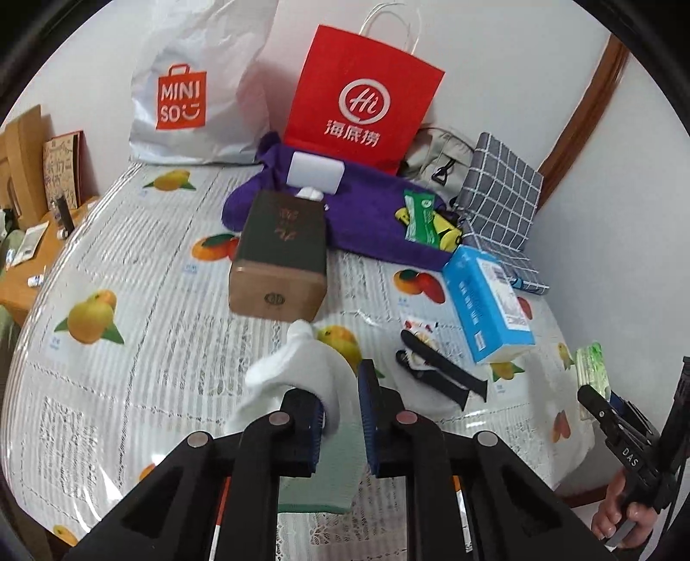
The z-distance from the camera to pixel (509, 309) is 29 centimetres.
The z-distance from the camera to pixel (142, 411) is 15 centimetres.
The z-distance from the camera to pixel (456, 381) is 26 centimetres.
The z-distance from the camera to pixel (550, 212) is 59 centimetres.
